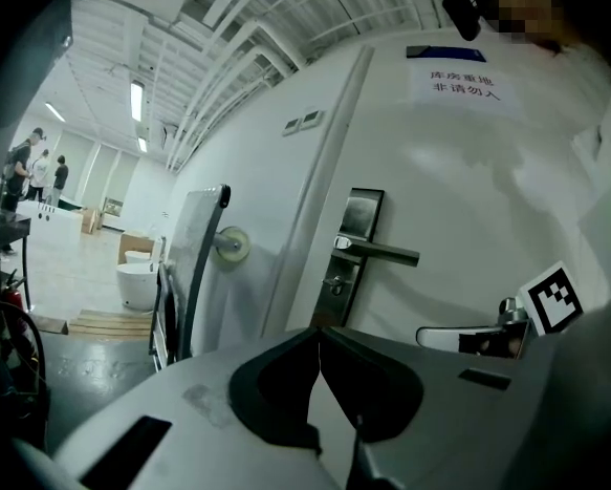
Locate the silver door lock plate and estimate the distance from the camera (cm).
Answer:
(357,215), 29.5 cm

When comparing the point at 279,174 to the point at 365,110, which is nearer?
the point at 365,110

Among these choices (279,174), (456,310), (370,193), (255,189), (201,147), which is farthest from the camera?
(201,147)

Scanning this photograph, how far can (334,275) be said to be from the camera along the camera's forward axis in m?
0.294

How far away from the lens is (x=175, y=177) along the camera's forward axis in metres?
3.963

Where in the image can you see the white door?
(480, 193)

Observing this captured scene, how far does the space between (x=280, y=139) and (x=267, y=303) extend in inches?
26.63

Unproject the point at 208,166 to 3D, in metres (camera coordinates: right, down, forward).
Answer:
(-0.992, -0.798, 1.394)

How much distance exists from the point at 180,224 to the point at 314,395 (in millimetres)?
905

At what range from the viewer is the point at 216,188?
0.448 m

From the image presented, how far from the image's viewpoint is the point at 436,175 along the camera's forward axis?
22.8 centimetres

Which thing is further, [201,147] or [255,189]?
[201,147]

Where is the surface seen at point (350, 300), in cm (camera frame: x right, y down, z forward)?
(8.1, 10.1, 27.1)

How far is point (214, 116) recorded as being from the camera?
5.086 feet

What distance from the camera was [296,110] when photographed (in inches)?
24.99

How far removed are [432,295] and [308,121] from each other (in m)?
0.688

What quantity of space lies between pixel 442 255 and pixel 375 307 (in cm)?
14.5

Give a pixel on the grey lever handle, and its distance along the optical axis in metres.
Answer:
(383, 253), 0.205 metres

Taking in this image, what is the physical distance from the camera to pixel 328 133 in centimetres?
43.2

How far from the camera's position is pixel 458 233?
0.639 ft
